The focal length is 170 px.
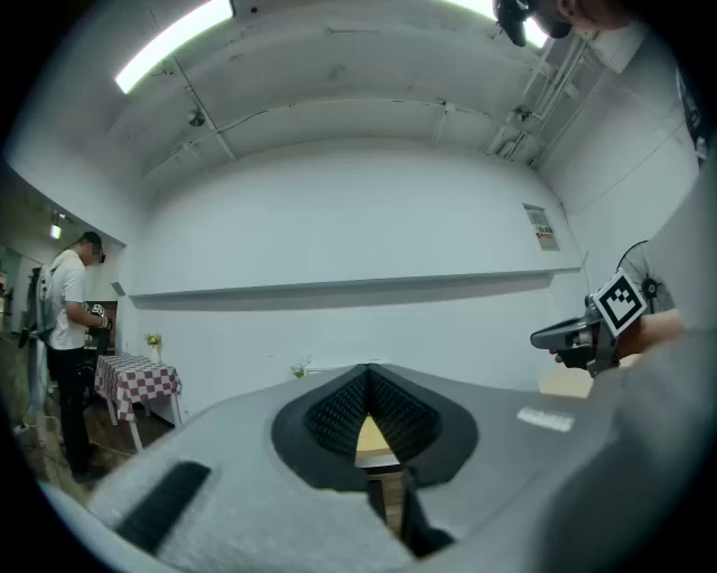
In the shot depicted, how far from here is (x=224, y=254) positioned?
1154mm

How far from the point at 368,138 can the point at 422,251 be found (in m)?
1.43

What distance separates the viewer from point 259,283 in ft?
3.57

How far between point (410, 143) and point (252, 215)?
171.8 centimetres

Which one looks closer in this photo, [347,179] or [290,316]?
[290,316]

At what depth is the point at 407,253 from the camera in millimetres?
1129

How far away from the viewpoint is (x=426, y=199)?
4.102 feet

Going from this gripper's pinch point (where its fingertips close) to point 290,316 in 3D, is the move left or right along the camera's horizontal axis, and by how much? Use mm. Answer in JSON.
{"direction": "left", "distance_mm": 546}

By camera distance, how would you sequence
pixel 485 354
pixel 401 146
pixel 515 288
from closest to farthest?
pixel 485 354
pixel 515 288
pixel 401 146

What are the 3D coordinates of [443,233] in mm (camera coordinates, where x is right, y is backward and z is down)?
(595, -1171, -379)

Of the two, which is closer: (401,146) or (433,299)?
(433,299)

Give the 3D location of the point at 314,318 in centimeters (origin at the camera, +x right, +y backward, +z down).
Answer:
(-35.5, -118.2, 25.0)

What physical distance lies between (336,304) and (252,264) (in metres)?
0.70

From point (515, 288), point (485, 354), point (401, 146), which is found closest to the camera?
point (485, 354)

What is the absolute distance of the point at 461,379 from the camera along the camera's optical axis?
1058 mm

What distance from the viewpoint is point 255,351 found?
1118 mm

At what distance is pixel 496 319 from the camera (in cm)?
116.2

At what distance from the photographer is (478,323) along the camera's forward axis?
3.805 ft

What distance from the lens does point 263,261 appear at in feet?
3.70

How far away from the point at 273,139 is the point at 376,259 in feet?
5.93

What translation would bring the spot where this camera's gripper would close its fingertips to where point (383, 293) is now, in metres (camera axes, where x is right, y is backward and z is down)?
(0.140, -1.115, 0.019)

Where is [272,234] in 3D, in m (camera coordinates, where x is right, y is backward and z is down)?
(-0.696, -1.183, -0.381)

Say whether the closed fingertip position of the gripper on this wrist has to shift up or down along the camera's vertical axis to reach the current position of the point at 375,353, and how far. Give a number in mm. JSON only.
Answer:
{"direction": "down", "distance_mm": 428}

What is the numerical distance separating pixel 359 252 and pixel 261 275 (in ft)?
2.35

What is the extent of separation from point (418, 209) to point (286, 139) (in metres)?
1.65

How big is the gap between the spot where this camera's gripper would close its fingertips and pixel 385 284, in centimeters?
114.3
